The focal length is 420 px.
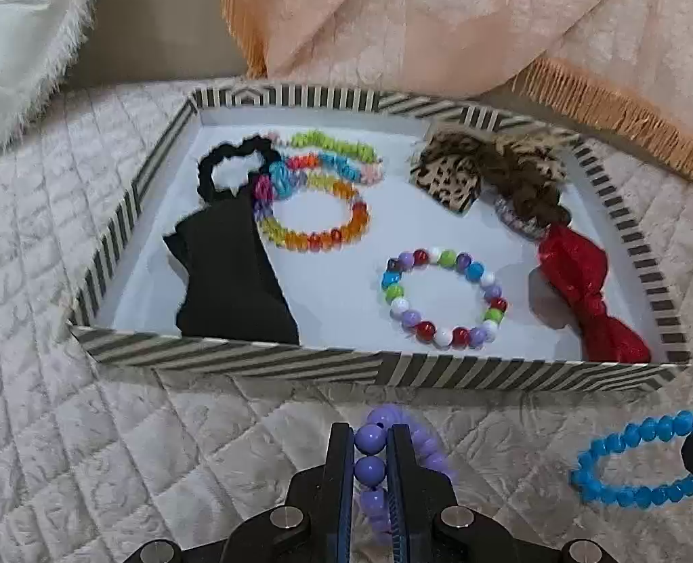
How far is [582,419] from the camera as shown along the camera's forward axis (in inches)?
8.02

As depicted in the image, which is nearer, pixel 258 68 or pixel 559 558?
pixel 559 558

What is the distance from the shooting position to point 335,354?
17.7 cm

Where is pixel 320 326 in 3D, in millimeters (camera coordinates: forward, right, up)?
(228, -14, -24)

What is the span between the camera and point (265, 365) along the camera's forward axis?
0.624ft

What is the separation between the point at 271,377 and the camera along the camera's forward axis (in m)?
0.201

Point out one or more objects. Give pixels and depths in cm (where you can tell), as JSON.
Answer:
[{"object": "shallow black-and-white striped box", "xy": [372, 368], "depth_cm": 18.8}, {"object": "multicoloured bead bracelet", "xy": [444, 296]}, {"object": "bright blue bead bracelet", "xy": [630, 465]}]

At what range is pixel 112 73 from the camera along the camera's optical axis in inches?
18.52

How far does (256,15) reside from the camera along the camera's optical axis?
14.79 inches

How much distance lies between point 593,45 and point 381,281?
0.352m

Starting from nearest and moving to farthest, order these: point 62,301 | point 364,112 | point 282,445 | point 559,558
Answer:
1. point 559,558
2. point 282,445
3. point 62,301
4. point 364,112

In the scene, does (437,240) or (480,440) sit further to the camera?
(437,240)

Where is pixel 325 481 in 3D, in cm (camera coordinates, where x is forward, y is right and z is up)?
(8.6, -0.5, -4.4)

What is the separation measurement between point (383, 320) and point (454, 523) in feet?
0.548

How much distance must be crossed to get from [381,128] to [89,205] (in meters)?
0.252

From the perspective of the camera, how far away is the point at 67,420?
0.180 metres

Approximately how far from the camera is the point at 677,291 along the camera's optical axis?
0.292 meters

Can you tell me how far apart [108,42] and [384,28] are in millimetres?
368
